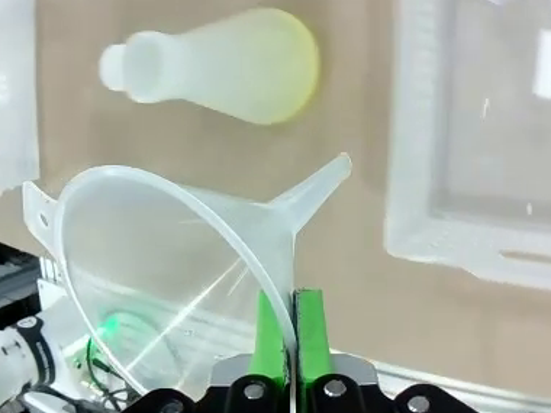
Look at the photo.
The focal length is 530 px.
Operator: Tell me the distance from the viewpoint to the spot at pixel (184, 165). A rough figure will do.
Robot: About 55 cm
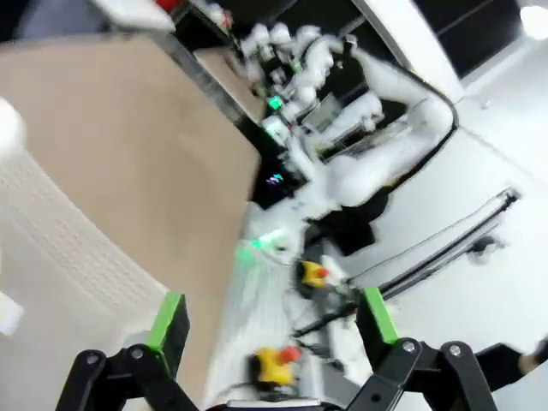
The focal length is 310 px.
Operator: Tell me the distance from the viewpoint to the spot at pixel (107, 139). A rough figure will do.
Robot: About 46 cm
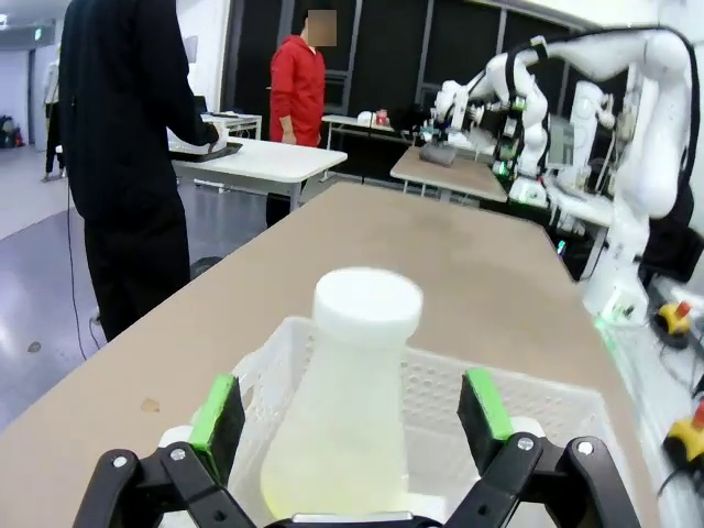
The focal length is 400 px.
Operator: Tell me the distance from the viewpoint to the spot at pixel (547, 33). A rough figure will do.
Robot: About 375 cm
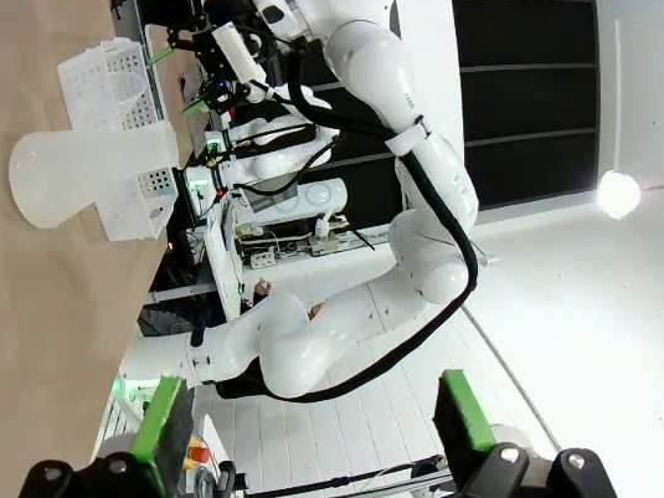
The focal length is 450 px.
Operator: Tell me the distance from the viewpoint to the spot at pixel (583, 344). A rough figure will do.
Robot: About 326 cm
